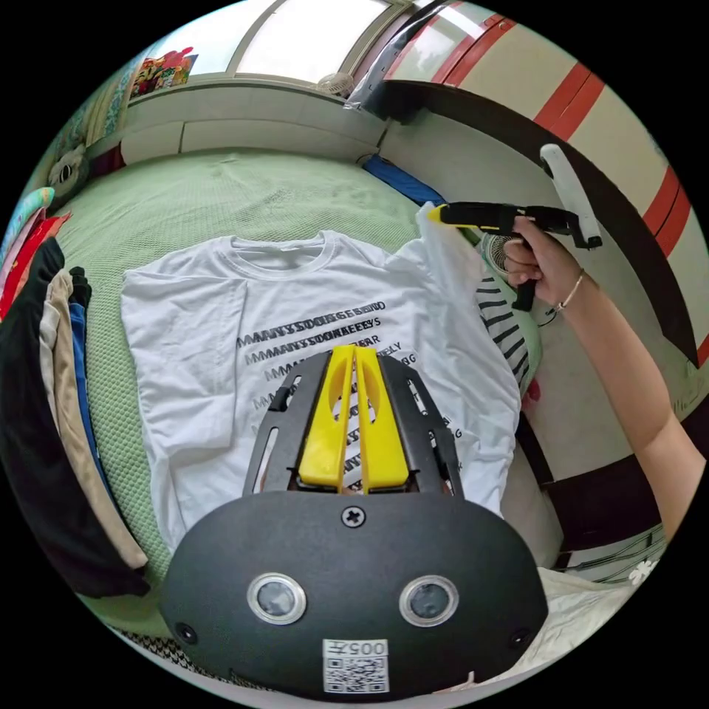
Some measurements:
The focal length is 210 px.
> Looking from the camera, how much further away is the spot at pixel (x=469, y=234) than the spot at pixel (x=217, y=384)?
Approx. 74.2 cm.
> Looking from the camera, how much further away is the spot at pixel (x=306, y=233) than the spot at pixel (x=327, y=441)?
Approx. 29.4 cm.
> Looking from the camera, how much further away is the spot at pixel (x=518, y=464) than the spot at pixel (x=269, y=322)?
Approx. 74.3 cm.
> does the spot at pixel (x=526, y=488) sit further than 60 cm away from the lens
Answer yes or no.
Yes.
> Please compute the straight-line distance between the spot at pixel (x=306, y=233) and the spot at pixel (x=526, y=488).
Approx. 171.1 cm.
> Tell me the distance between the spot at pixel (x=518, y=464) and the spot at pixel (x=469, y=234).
Approx. 142.2 cm.
